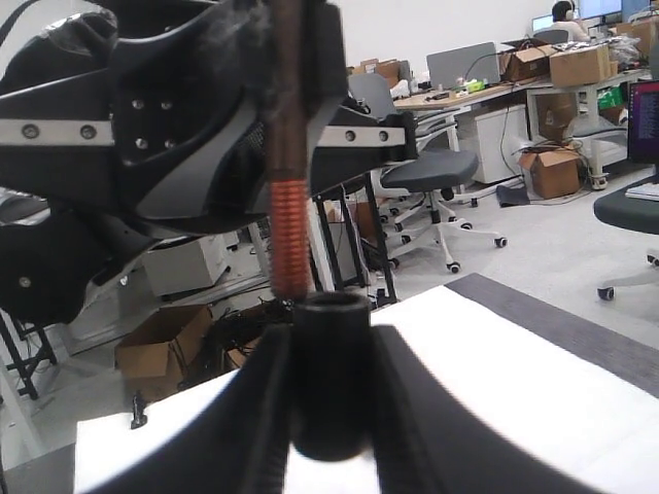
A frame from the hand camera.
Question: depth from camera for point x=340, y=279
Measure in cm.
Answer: roughly 234.8 centimetres

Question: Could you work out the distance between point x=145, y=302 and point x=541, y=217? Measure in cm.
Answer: roughly 260.5 centimetres

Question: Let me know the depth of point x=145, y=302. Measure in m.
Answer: roughly 3.364 metres

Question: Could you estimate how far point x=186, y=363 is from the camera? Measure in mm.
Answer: roughly 2125 millimetres

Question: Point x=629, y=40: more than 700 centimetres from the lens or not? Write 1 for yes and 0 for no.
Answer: 0

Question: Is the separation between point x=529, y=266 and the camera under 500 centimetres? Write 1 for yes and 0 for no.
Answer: 1

